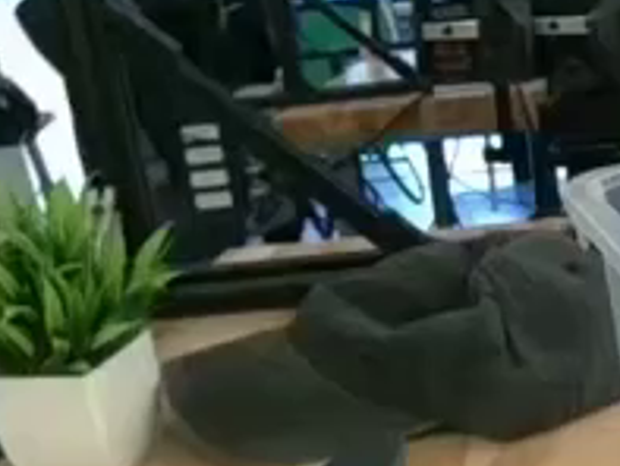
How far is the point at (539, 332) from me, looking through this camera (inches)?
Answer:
20.5 inches.
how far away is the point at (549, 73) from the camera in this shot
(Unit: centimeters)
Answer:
56.9 centimeters.
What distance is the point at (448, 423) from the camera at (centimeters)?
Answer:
Roughly 53.7 centimeters.
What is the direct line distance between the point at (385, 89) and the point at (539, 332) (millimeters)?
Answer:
Approximately 1196 millimeters.
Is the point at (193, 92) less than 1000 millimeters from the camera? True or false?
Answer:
true
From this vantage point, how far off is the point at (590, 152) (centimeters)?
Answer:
Looks like 68.4 centimeters.
